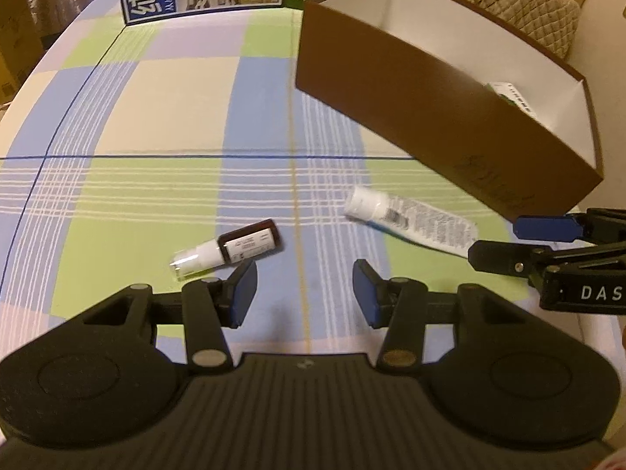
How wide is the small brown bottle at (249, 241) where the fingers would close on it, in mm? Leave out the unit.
22
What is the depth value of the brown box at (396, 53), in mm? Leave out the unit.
268
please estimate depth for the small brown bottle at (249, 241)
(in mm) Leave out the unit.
238
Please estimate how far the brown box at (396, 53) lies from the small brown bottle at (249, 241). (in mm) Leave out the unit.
206
